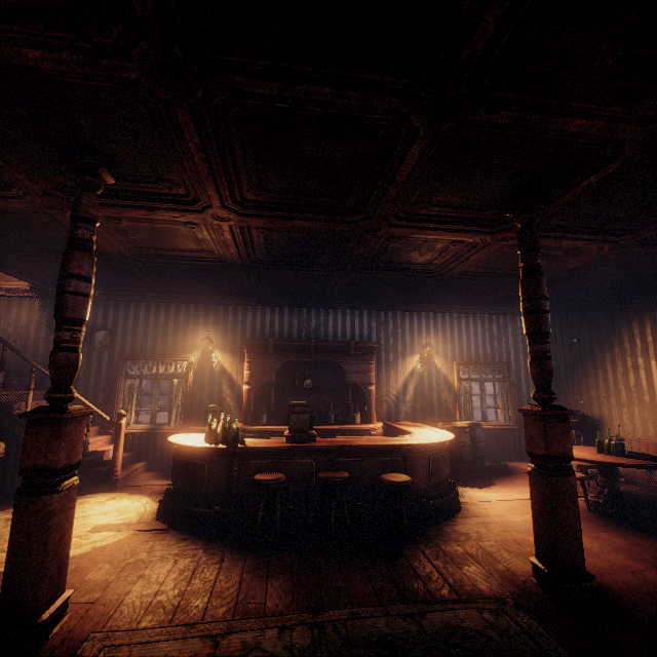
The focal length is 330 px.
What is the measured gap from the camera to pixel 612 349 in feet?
23.4

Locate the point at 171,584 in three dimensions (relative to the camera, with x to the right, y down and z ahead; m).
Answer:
(-1.49, 2.43, 3.12)

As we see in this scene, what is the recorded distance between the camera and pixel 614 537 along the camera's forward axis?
4148 mm

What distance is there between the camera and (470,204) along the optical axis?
12.5 feet

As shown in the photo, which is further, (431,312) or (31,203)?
(431,312)

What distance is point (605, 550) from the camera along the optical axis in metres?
3.81

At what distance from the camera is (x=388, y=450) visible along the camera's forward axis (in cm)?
515

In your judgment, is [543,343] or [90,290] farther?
[543,343]

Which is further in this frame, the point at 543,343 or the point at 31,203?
the point at 31,203

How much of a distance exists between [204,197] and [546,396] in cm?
419

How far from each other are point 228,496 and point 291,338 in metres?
4.01

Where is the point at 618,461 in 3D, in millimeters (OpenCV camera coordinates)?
(4214, 1932, 4773)

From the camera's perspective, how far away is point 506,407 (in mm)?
8469

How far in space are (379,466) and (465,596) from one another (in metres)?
2.17

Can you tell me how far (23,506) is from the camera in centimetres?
248

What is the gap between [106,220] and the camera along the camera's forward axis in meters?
4.24

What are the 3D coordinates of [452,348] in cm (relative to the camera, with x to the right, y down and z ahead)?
(323, 52, 858)

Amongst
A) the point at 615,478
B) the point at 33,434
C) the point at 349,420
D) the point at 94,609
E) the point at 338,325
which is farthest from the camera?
the point at 338,325

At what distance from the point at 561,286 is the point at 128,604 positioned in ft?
27.9

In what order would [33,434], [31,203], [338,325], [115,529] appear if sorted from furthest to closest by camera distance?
[338,325]
[115,529]
[31,203]
[33,434]

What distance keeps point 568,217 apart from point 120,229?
5836 mm

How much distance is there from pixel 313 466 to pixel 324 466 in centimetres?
17

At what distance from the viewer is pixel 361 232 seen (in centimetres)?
454
